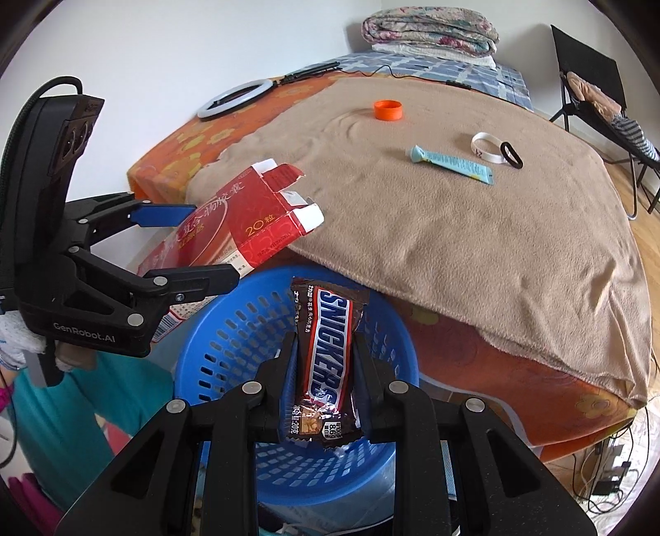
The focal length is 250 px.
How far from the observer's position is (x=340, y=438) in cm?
8.8

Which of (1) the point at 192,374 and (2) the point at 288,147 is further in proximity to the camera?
(2) the point at 288,147

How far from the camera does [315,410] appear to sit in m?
0.09

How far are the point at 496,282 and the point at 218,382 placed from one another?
0.32 meters

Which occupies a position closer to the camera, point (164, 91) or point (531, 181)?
point (531, 181)

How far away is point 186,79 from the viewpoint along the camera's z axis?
0.55 m

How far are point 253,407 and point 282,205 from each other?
11.5cm

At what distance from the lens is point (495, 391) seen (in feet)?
0.76

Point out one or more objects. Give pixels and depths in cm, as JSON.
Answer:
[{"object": "orange cap", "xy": [388, 110], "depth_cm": 31.0}, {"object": "tube", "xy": [452, 164], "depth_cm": 23.2}, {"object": "blue basket", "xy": [231, 326], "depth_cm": 29.7}, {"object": "beige blanket", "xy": [454, 215], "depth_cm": 21.0}]

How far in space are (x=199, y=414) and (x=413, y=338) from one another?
0.22 metres

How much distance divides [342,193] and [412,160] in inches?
3.61

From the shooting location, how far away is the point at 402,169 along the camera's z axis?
249 millimetres

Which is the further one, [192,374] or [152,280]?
[192,374]

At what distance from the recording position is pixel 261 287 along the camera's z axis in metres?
0.29

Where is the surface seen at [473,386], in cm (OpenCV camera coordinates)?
(18.2, 13.8, 25.1)

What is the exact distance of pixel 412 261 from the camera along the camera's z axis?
193 millimetres

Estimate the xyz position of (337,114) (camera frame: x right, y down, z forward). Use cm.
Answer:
(2.0, -26.6, 36.2)

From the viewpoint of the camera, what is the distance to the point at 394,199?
0.760 feet
